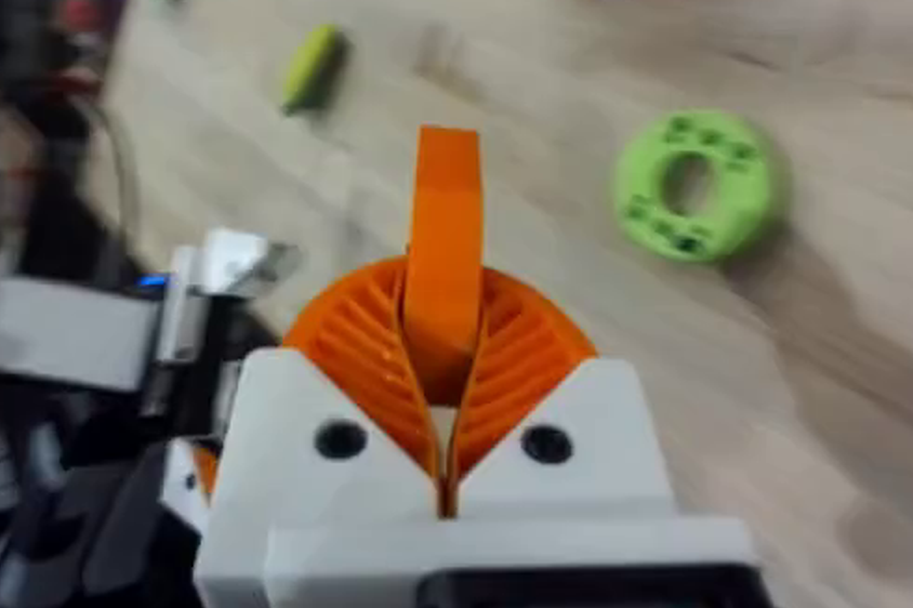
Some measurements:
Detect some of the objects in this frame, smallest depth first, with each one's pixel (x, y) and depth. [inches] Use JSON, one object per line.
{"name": "orange round object", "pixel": [417, 330], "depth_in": 4.7}
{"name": "green ring", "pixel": [744, 198], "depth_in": 14.5}
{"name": "yellow-green marker", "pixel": [311, 77], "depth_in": 25.2}

